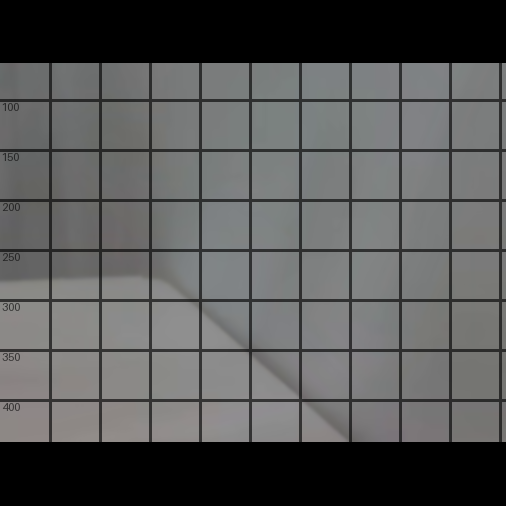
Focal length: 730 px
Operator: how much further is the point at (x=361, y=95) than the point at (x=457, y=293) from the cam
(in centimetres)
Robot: Roughly 7.4 cm.
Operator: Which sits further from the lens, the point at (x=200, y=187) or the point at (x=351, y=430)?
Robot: The point at (x=200, y=187).
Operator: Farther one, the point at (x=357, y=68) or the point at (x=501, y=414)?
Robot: The point at (x=357, y=68).
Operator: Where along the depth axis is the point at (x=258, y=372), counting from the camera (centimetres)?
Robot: Roughly 65.9 cm.
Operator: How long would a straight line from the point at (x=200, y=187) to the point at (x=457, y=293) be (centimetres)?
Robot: Roughly 36.5 cm.
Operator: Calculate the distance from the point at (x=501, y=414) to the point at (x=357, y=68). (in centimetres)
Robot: Roughly 27.2 cm.
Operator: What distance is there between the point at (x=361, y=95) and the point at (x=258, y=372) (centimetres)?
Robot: Roughly 26.2 cm.
